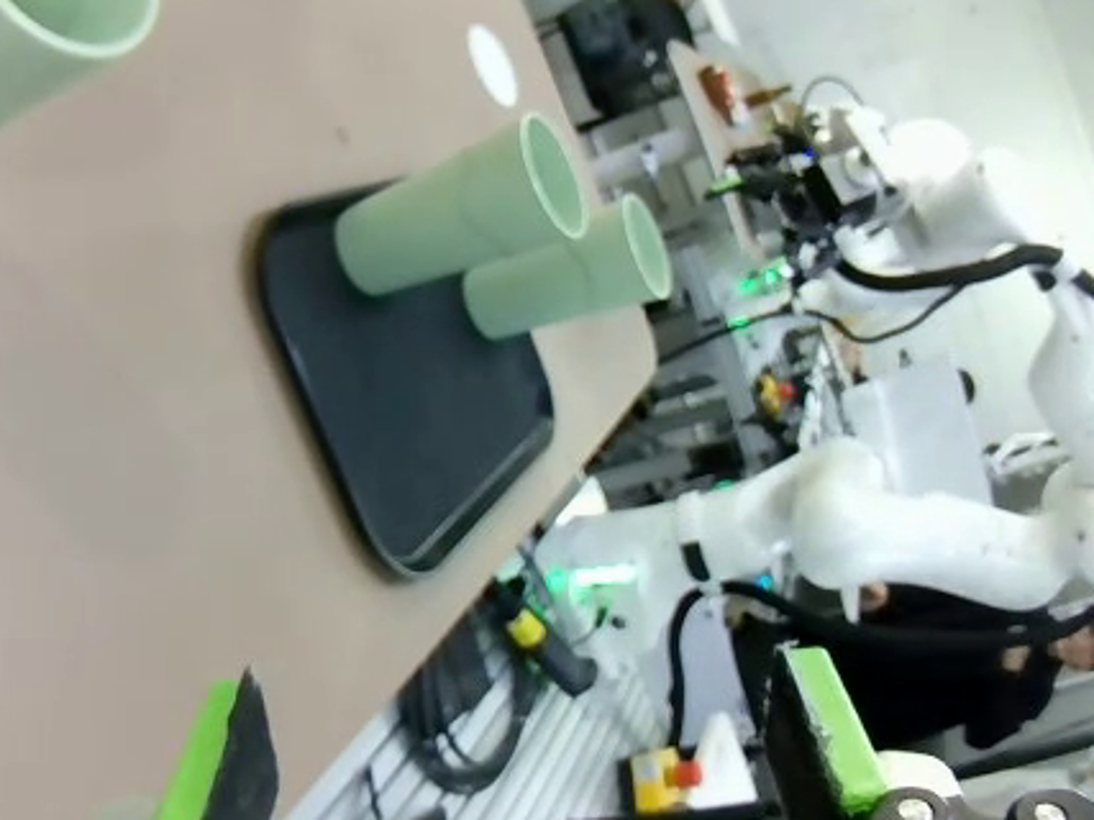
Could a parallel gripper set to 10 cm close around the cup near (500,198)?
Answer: Yep.
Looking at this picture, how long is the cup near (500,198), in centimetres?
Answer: Around 17.3 cm.
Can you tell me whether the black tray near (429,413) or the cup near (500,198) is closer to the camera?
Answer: The cup.
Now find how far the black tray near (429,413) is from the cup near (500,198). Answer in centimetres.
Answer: Around 19.4 cm.
